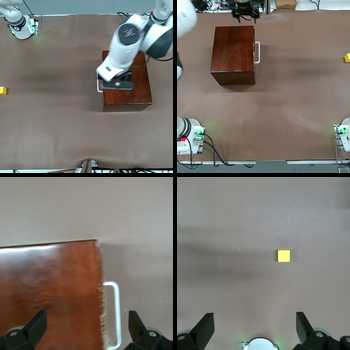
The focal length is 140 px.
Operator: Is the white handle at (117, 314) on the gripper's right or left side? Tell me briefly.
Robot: For alignment with the white handle at (117, 314), the direction of travel is right.
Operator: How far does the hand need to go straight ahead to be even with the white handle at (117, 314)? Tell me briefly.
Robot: To be level with the white handle at (117, 314), the gripper must still advance 30.9 cm.
